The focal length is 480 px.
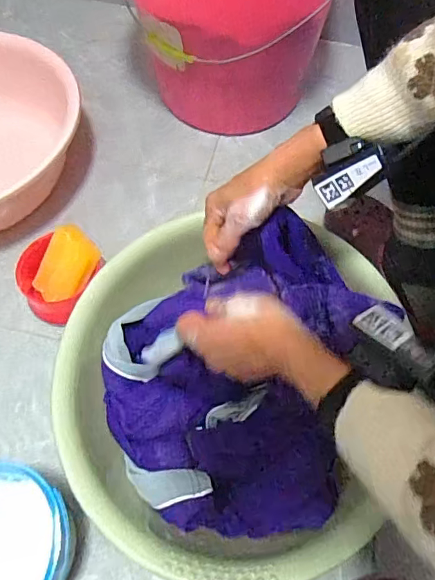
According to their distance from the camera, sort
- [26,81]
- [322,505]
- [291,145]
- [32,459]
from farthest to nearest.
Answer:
[26,81] → [32,459] → [322,505] → [291,145]

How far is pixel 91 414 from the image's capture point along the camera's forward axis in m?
0.54

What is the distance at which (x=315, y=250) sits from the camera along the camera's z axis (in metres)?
0.51

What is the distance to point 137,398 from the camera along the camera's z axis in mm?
563

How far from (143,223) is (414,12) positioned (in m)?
0.46

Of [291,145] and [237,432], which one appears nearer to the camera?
[291,145]

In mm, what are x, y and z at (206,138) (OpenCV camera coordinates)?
(-18, -268, 788)

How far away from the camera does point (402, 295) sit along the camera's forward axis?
0.59m

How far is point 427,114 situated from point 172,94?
501 mm

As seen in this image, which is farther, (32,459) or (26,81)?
(26,81)

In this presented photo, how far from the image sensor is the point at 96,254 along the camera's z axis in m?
0.61

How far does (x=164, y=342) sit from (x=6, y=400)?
10.27 inches

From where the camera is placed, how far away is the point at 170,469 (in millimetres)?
529

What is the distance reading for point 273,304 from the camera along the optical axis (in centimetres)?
38.6

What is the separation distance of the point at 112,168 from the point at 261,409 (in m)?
0.44

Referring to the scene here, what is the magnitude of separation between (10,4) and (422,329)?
1008 millimetres

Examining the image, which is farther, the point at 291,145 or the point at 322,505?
the point at 322,505

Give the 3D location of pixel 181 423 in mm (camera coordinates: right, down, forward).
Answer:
(-35, 133, 560)

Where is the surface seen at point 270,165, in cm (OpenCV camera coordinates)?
(4.7, -11.2, 39.8)

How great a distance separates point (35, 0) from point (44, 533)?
96.7cm

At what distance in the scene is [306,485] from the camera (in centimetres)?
49.7

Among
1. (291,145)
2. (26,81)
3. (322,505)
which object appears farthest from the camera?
(26,81)

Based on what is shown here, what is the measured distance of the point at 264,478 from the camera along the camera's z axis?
51.0 cm
